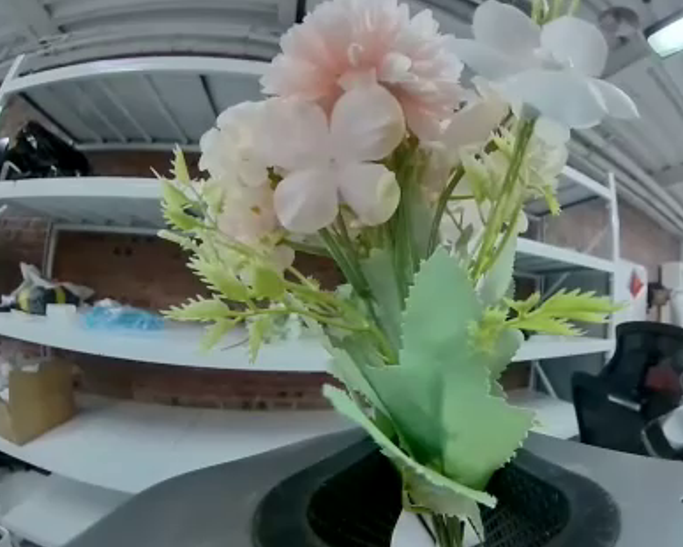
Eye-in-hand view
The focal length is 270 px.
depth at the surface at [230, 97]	93.9 cm
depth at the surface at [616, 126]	138.4 cm
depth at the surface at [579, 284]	118.3 cm
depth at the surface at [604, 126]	145.8 cm
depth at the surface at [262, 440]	99.2 cm
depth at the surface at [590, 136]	126.9 cm
